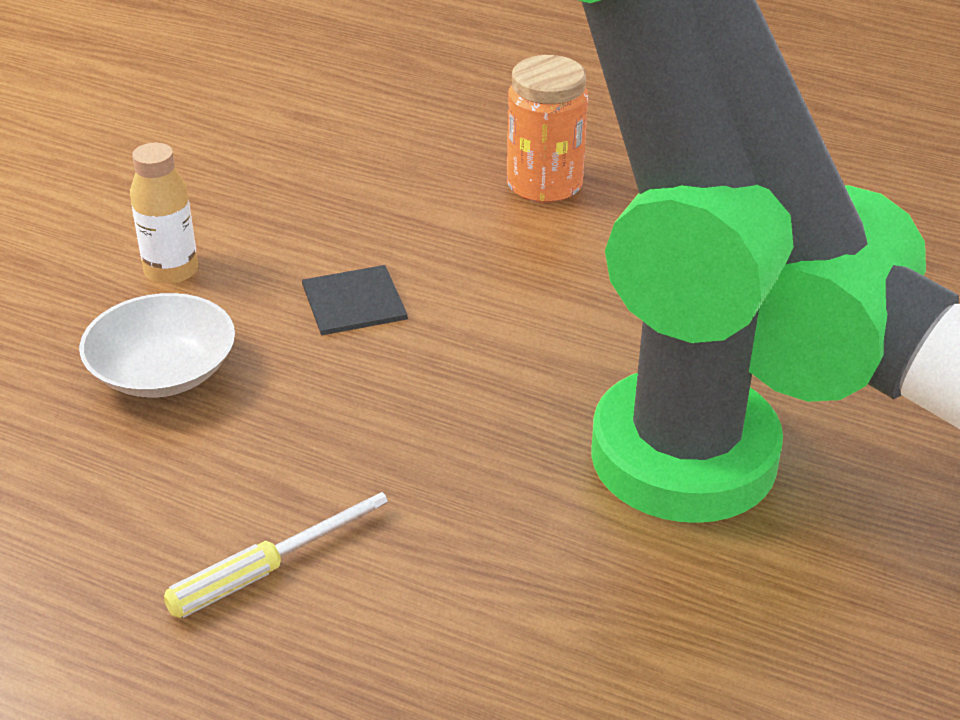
1. How far does the bowl at (157,344) sit from point (560,79)?
A. 0.390 m
B. 0.730 m
C. 0.111 m
D. 0.209 m
A
2. How far off is the tile at (354,300) from whoever took this picture?
A. 1.119 m
B. 3.492 m
C. 1.636 m
D. 2.390 m
A
3. Estimate the distance from the camera to point (227,325).
A. 1.056 m
B. 2.304 m
C. 5.028 m
D. 0.484 m
A
